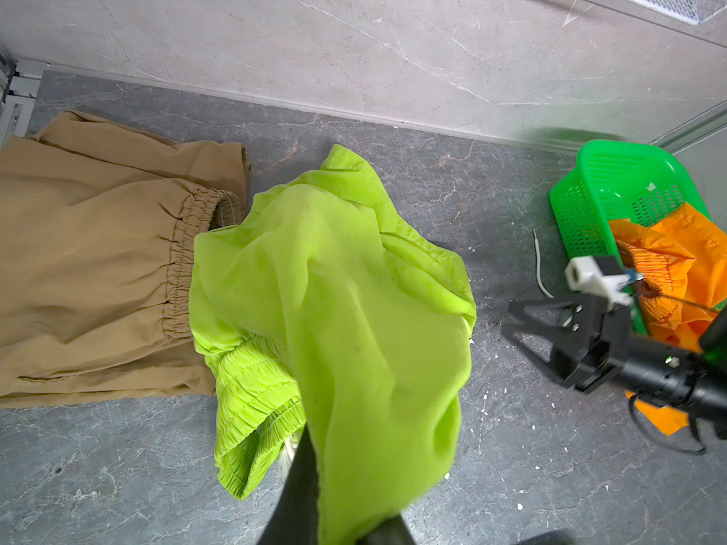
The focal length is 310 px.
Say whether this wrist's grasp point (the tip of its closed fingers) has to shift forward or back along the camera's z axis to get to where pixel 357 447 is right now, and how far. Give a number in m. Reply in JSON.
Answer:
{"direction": "back", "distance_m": 0.028}

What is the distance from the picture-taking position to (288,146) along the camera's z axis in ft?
1.50

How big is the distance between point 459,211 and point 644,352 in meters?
0.29

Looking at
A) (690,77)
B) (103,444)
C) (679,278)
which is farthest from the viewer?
(690,77)

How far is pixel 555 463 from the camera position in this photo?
1.547 ft

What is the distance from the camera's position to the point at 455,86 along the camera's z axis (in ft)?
1.66

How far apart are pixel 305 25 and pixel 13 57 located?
15.47 inches

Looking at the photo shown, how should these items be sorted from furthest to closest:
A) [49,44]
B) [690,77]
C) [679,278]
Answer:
1. [690,77]
2. [679,278]
3. [49,44]

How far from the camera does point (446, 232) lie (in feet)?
1.69

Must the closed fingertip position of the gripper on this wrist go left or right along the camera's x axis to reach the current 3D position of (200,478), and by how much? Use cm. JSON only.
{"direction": "left", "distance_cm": 16.6}

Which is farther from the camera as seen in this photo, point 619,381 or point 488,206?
point 488,206

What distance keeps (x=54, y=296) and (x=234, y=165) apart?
0.24 m

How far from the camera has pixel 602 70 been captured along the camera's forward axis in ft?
1.69

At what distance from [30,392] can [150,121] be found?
332mm

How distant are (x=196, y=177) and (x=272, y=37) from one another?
0.20 meters

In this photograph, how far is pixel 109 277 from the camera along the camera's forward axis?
313 mm

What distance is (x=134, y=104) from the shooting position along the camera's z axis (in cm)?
39.4

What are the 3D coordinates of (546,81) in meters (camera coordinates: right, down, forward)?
(0.298, -0.295, 0.518)

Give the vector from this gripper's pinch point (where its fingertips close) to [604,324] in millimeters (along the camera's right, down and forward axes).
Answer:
(245, 0, 230)

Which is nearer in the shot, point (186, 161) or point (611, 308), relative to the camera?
point (611, 308)

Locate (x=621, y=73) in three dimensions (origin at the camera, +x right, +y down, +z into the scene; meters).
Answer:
(0.419, -0.305, 0.524)

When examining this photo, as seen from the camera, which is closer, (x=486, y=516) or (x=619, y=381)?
(x=619, y=381)

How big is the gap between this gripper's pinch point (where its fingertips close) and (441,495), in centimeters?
39.0

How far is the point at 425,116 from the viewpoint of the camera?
0.55 metres

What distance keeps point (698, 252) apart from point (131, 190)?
850 mm

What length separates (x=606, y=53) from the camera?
1.586ft

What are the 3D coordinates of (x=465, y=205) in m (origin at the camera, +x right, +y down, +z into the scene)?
(0.174, -0.111, 0.543)
